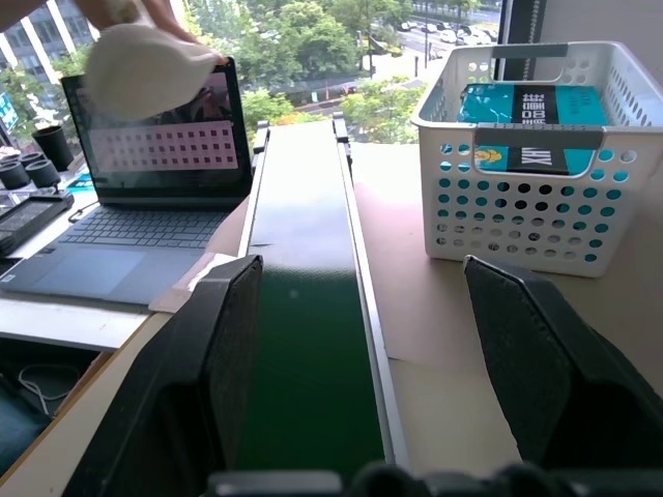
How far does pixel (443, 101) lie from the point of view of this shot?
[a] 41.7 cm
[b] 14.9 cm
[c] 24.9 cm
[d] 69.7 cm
[a]
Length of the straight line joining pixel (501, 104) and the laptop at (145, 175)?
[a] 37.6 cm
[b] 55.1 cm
[b]
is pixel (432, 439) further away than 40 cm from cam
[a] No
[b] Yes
[a]
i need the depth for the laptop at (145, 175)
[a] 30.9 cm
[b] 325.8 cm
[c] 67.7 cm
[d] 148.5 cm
[c]
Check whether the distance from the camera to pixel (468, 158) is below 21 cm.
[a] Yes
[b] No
[b]
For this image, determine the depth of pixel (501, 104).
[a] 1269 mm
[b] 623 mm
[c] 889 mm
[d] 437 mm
[d]
